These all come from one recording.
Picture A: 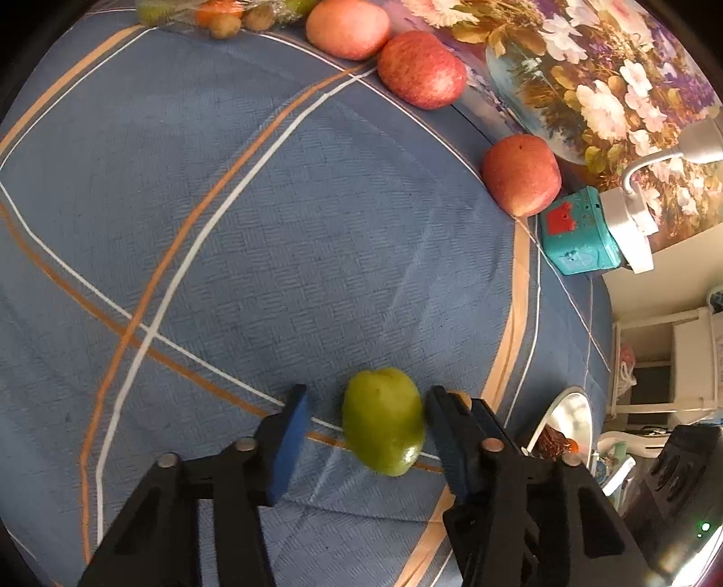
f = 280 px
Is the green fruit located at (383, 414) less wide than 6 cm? yes
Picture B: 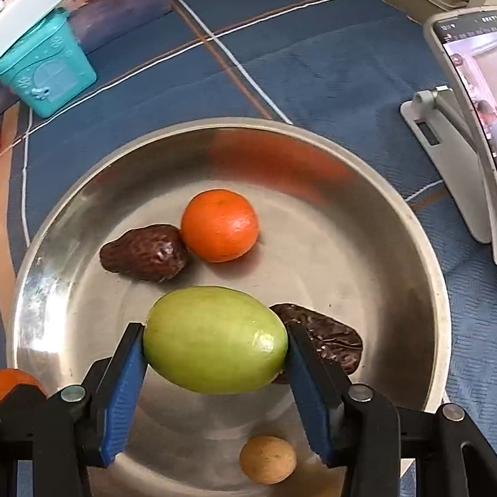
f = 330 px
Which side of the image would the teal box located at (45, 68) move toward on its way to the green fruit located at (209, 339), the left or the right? right
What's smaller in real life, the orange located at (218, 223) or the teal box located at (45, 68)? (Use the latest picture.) the orange
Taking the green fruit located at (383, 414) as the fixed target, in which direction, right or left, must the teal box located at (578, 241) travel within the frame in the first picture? left
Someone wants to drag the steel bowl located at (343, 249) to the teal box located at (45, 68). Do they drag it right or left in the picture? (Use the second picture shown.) left
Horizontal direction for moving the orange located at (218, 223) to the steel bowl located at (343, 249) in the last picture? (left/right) right
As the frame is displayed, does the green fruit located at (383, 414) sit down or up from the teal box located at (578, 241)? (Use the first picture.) down
